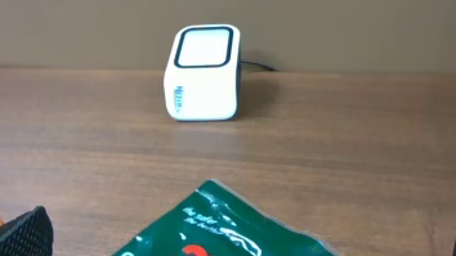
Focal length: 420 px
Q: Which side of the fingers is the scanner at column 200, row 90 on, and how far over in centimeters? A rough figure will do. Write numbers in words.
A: seven centimetres left
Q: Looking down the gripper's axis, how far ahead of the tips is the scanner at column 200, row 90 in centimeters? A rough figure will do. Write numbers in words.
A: thirty-eight centimetres
